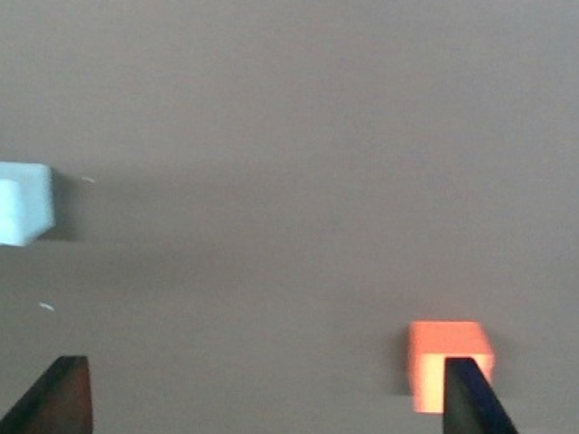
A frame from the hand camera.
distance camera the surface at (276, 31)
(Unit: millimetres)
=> 530 millimetres
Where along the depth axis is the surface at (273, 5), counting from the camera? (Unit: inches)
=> 20.6 inches
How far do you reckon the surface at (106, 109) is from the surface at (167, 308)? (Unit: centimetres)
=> 21.1 centimetres
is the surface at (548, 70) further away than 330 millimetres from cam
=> yes
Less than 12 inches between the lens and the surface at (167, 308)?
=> no
